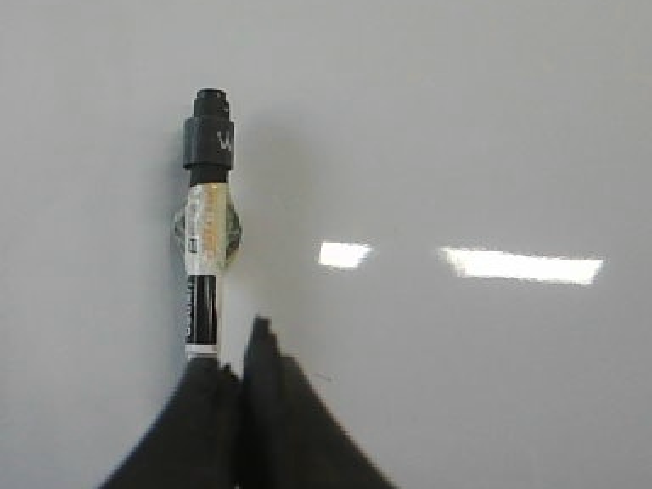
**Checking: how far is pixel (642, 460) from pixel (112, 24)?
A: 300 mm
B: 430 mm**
A

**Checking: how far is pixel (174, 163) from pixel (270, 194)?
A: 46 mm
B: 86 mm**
A

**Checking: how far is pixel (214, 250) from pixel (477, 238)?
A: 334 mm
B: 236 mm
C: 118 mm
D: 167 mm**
C

